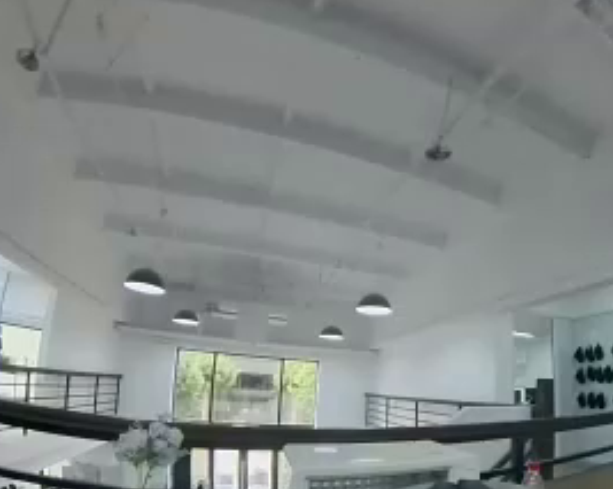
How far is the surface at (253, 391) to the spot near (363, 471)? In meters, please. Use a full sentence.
The vector from the surface at (253, 391) to the spot near (363, 471) has a length of 5.73m.

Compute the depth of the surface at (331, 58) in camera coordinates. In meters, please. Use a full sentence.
The depth of the surface at (331, 58) is 2.80m.

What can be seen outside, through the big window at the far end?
Green trees

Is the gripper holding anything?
No gripper can be seen in the photo, and nothing is seen being held.

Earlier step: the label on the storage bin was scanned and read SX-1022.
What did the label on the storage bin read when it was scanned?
The label read SX-1022.

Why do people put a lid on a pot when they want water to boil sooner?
The lid keeps heat and steam in, so the water warms up faster.

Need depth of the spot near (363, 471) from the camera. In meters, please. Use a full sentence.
The spot near (363, 471) has a depth from the camera of 0.61m.

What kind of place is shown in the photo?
It is a bright indoor space with white walls, a high ceiling with beams, and dark railings.

